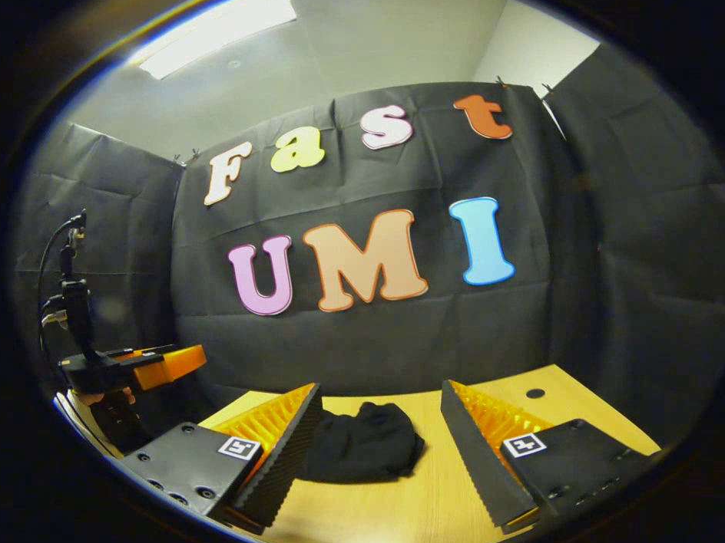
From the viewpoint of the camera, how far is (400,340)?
71.6 cm

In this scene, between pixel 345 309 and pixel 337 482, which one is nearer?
pixel 337 482

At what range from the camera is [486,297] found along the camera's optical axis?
66.9 centimetres

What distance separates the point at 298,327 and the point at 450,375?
511mm

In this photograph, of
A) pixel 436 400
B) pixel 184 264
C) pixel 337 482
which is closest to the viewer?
pixel 337 482

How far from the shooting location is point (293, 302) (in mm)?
781

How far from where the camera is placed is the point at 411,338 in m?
0.710

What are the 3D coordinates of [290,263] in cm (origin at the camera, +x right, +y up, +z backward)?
(-22.8, 3.3, -78.6)

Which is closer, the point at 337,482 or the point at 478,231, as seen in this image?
the point at 337,482

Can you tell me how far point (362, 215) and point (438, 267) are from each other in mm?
285

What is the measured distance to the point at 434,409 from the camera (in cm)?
56.2

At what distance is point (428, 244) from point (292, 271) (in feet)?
1.407

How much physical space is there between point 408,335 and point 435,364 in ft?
0.443

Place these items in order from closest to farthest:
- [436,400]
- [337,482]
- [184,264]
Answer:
1. [337,482]
2. [436,400]
3. [184,264]

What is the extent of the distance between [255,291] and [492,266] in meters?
0.765

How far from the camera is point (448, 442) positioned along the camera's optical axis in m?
0.399

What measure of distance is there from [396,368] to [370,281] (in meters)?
0.313

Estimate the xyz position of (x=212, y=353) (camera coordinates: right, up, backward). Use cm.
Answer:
(-61.1, -35.2, -83.5)

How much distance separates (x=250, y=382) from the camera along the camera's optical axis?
2.632ft

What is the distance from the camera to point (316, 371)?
0.758 m

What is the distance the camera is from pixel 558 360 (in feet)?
2.052

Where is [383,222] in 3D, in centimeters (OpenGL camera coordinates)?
(6.1, 16.6, -72.8)
